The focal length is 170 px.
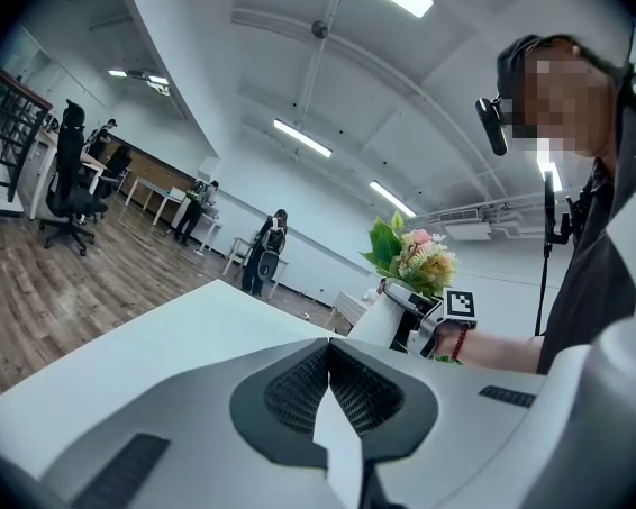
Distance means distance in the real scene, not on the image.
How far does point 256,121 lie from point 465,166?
4558 mm

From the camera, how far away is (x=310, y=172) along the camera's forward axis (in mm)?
4214

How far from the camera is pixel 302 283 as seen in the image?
14.333ft

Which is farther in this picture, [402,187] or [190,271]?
[402,187]

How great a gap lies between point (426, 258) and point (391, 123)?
121.38 inches

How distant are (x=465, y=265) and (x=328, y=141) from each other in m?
4.015

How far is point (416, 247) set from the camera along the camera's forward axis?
0.361 m

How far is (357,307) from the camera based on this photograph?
200.7cm

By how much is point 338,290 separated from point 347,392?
461.3 centimetres

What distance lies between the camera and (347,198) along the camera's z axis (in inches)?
175.17

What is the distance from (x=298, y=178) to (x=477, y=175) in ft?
12.702

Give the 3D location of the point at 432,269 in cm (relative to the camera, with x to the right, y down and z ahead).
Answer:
(26.0, 3.4, 34.0)

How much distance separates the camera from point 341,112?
2.591m

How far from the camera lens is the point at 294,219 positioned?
13.856 feet

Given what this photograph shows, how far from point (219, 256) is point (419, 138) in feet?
15.667

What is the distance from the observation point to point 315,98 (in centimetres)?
248.6

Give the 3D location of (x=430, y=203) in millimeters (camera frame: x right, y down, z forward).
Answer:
(2736, -1241, 3547)

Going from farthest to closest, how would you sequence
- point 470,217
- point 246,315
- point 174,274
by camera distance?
point 470,217, point 174,274, point 246,315

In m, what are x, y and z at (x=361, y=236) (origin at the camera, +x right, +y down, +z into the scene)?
(1.200, -0.501, 4.590)

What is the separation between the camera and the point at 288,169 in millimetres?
4100

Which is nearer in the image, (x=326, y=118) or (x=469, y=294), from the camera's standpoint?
(x=469, y=294)

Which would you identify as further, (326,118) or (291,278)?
(291,278)

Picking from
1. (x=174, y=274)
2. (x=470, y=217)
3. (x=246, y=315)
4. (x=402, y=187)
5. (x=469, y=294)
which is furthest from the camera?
(x=402, y=187)
